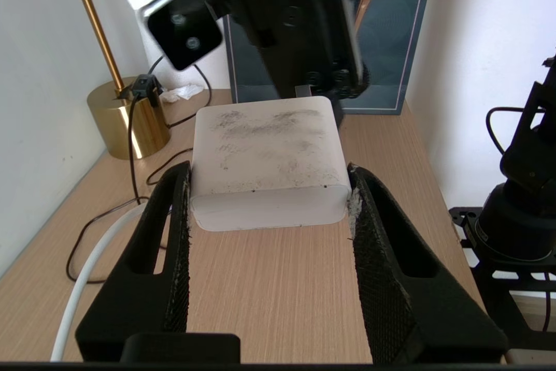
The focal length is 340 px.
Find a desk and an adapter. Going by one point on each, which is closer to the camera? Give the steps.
Desk: pixel (271, 287), depth ≈ 39.1 cm
Adapter: pixel (268, 168), depth ≈ 12.3 cm
Compare the depths: 12.3 < 39.1
Closer to the camera: adapter
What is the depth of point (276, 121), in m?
0.136
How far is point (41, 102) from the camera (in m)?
0.483
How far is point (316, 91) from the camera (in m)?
0.194
